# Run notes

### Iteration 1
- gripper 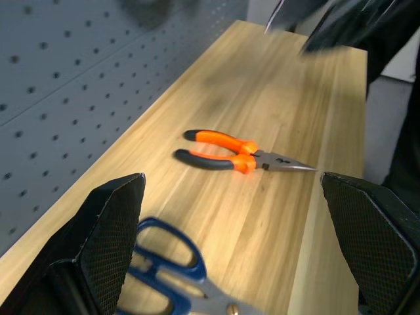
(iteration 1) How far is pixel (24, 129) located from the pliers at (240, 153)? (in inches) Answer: 8.3 inches
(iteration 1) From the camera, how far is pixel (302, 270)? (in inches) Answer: 8.7 inches

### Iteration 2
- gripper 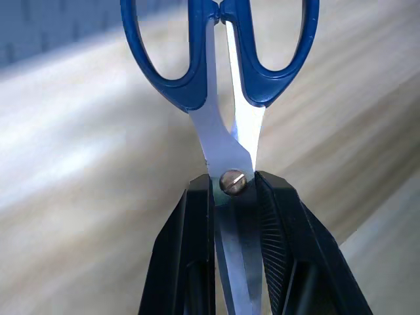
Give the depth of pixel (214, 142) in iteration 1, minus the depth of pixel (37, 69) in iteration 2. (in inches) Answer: 4.9 inches
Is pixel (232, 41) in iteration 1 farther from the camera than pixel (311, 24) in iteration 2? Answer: yes
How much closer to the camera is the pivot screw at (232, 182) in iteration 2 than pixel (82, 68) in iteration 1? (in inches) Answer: 5.9 inches
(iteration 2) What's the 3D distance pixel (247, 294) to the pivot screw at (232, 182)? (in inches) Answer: 1.7 inches
